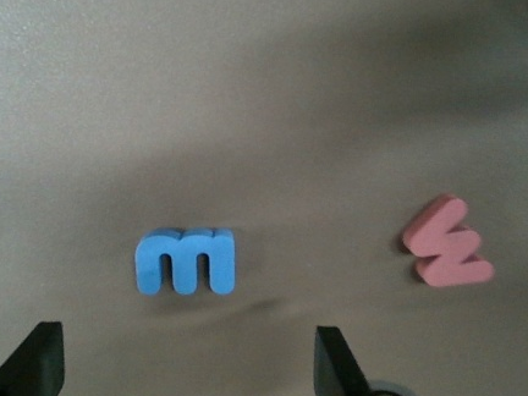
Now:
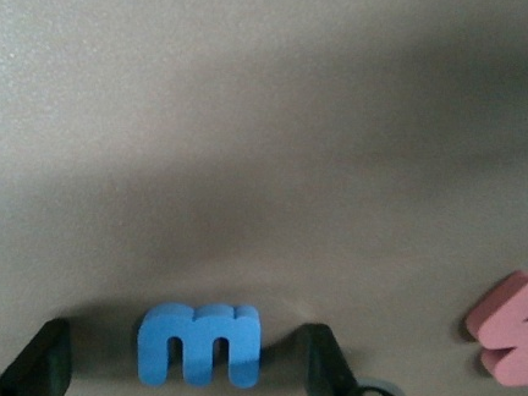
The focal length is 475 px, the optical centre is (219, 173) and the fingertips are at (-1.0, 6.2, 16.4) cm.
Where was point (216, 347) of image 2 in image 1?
[199, 261]
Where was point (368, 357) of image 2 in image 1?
[325, 269]
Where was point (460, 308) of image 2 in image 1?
[396, 225]
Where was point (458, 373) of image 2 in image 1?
[398, 280]
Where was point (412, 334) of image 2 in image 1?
[359, 249]
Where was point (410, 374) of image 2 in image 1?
[359, 282]
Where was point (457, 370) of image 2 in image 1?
[397, 278]
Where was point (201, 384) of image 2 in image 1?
[187, 291]
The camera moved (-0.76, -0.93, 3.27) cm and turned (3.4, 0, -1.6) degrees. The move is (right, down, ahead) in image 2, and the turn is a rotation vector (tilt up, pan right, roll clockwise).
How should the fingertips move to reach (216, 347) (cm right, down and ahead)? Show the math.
Match in image 1: (199, 261)
Lens distortion: small
With the camera's turn undone = (199, 261) rotated by (-3.4, 0, 1.6) degrees = (196, 290)
Disparity in y = 290 - 347 = -57 px
Pixels from centre = 290 - 173 = 117 px
Depth = (focal length · move down - pixels from centre · move ahead) / disparity = (475 · (-0.93) - 117 · 3.27) / (-57) = (-441.75 - 382.59) / (-57) = -824.34 / (-57) = 14.5 cm
Right of the camera = (x - centre x) · depth / focal length = (216 - 219) · 14.5 / 475 = -0.1 cm
Down from the camera = (y - centre y) · depth / focal length = (347 - 173) · 14.5 / 475 = 5.3 cm
From the fingertips = (right, down, depth) - fingertips = (-0.1, 5.3, 14.5) - (-1.0, 6.2, 16.4) = (0.9, -0.9, -1.9) cm
Would the fingertips close on that exact spot? maybe
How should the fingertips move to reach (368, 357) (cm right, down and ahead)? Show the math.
Match in image 1: (325, 269)
Lens distortion: small
With the camera's turn undone = (325, 269) rotated by (-3.4, 0, 1.6) degrees = (323, 302)
Disparity in y = 302 - 357 = -55 px
Pixels from centre = 302 - 173 = 129 px
Depth = (focal length · move down - pixels from centre · move ahead) / disparity = (475 · (-0.93) - 129 · 3.27) / (-55) = (-441.75 - 421.83) / (-55) = -863.58 / (-55) = 15.7 cm
Right of the camera = (x - centre x) · depth / focal length = (368 - 219) · 15.7 / 475 = 4.9 cm
Down from the camera = (y - centre y) · depth / focal length = (357 - 173) · 15.7 / 475 = 6.1 cm
From the fingertips = (right, down, depth) - fingertips = (4.9, 6.1, 15.7) - (-1.0, 6.2, 16.4) = (5.9, -0.1, -0.7) cm
Would the fingertips close on that exact spot? no
